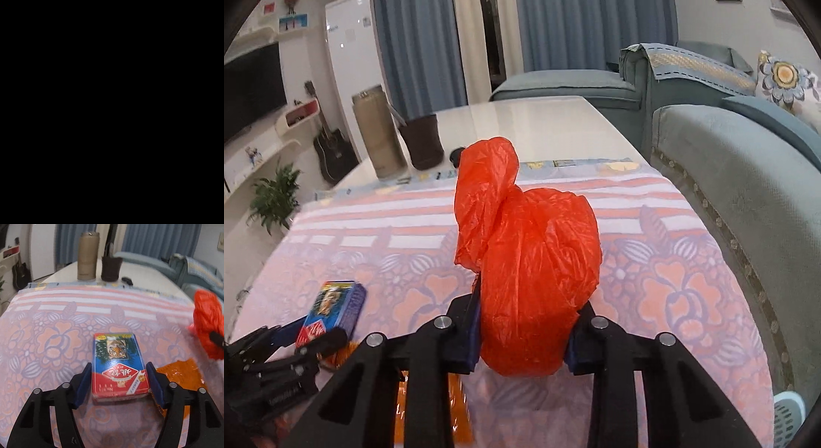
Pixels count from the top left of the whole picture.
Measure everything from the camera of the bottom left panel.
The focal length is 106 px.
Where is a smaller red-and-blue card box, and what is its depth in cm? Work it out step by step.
Position in the image: (118, 365)
Endpoints: (92, 367), (144, 365)
Size in pixels = sqrt((144 - 92)^2 + (367 - 365)^2) = 52 px
Real size: about 5.7 cm
Depth = focal length * real size / size in pixels = 106 * 5.7 / 52 = 11.6 cm
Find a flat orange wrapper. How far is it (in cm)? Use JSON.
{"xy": [180, 376], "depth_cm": 13.3}
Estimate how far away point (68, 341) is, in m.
0.149
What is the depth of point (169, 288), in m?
0.433
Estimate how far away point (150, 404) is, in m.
0.109
